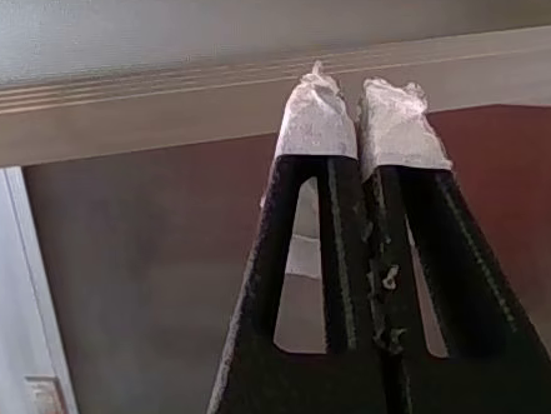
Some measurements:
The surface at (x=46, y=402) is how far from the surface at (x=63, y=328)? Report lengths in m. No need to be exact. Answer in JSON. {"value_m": 0.10}
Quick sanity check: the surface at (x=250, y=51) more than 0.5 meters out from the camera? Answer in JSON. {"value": false}
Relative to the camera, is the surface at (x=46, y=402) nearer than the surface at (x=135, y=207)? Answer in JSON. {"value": false}
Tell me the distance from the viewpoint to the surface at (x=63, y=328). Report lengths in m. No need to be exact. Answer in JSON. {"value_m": 0.59}
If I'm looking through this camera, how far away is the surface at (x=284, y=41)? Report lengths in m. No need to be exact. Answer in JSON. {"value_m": 0.25}
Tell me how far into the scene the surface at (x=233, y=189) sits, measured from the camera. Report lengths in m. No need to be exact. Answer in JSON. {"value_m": 0.48}
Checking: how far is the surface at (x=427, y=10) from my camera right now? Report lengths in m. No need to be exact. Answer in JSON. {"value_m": 0.26}
